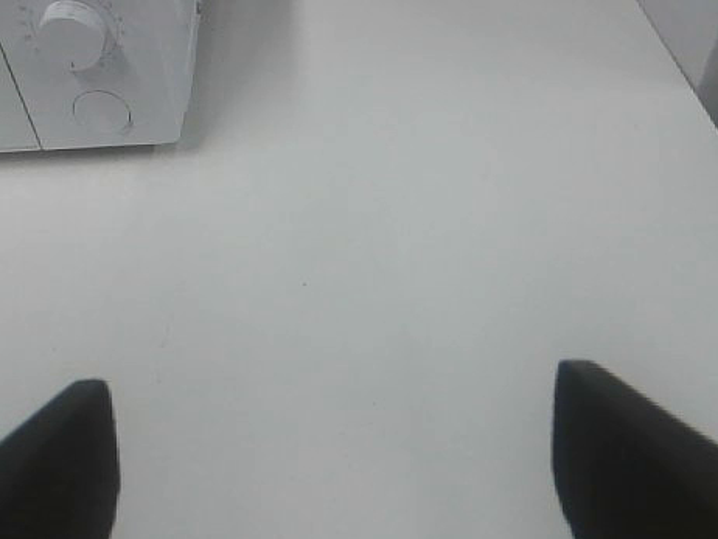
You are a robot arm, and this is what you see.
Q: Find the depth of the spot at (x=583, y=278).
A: I'd say 46.1 cm.
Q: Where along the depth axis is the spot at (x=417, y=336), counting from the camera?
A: About 43.3 cm from the camera.
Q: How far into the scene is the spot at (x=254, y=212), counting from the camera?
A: 49.1 cm from the camera.
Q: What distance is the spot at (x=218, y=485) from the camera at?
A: Close to 37.8 cm.
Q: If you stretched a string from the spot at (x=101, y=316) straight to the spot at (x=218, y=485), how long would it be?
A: 12.6 cm or so.
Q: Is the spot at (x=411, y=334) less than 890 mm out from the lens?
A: Yes.
